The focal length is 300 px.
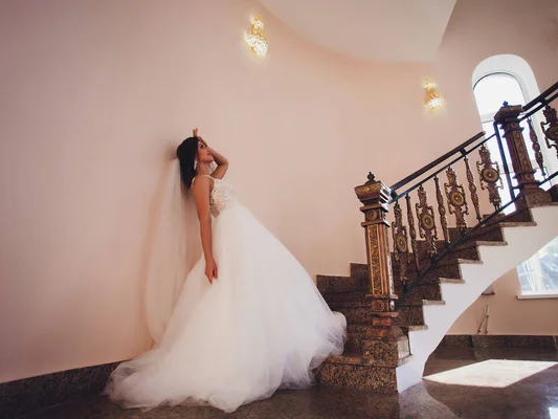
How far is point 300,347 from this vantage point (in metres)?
1.75

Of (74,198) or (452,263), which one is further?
(452,263)

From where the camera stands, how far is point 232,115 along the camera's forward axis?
2.98m

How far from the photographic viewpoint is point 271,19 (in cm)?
387

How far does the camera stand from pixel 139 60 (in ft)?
7.31

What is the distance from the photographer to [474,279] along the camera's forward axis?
2.57 m

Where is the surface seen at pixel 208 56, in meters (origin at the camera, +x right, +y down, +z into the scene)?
(-0.65, -1.44, 2.89)

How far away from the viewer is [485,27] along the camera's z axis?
4.75m

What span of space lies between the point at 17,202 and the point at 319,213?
2.79 metres

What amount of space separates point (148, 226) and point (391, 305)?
5.55 ft

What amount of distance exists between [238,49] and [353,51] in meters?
2.18

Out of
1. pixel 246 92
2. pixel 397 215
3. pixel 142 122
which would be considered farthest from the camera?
pixel 246 92

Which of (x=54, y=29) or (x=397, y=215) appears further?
(x=397, y=215)

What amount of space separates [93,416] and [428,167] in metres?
2.76

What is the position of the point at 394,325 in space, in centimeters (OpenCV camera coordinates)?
(77, 77, 198)

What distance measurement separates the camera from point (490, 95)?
4.85 m

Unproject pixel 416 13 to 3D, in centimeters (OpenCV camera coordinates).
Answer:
(189, -270, 409)

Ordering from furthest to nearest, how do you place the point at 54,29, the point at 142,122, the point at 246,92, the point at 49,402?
1. the point at 246,92
2. the point at 142,122
3. the point at 54,29
4. the point at 49,402

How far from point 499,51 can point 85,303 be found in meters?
6.11

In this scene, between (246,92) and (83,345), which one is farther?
(246,92)

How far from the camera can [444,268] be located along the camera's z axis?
8.97ft

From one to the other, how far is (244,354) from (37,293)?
104 cm

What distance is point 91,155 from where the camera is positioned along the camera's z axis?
5.98 ft
